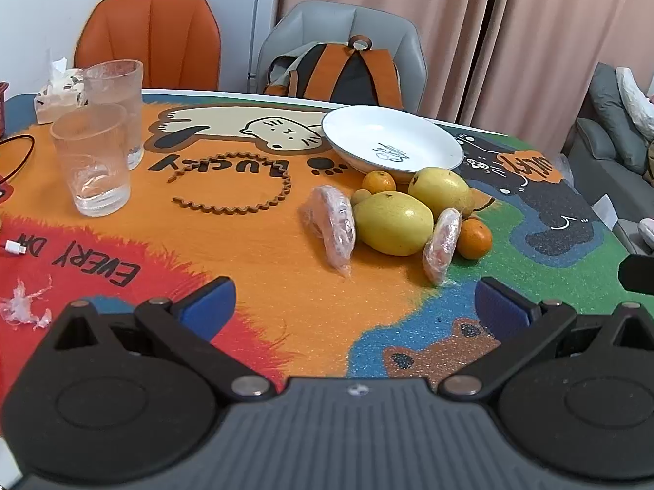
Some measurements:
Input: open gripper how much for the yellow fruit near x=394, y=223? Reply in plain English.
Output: Somewhere near 76 mm.
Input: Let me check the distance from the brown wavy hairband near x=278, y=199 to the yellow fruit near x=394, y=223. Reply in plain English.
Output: Around 142 mm, point to point.
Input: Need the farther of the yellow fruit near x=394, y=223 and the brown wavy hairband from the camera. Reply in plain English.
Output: The brown wavy hairband is farther.
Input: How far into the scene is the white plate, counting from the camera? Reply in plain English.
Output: The camera is 568 mm from the white plate.
